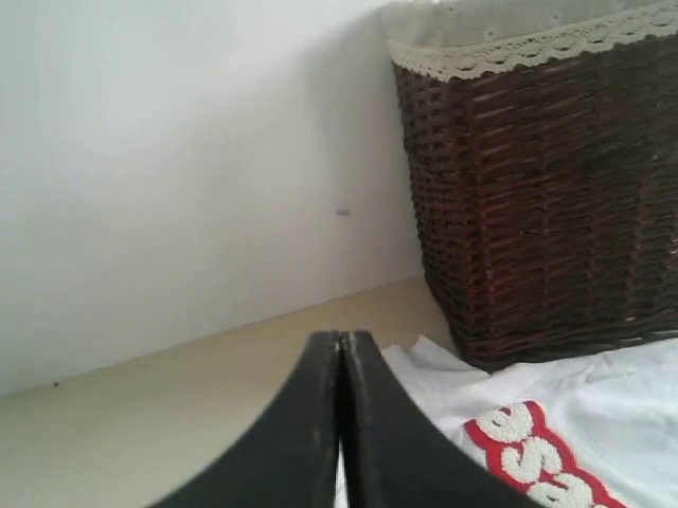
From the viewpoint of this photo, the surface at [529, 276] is 0.47m away.
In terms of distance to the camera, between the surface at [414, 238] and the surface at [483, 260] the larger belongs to the surface at [414, 238].
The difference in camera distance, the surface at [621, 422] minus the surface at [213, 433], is -0.09m.
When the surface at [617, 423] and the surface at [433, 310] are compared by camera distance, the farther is the surface at [433, 310].
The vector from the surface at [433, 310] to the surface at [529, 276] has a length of 0.18m.
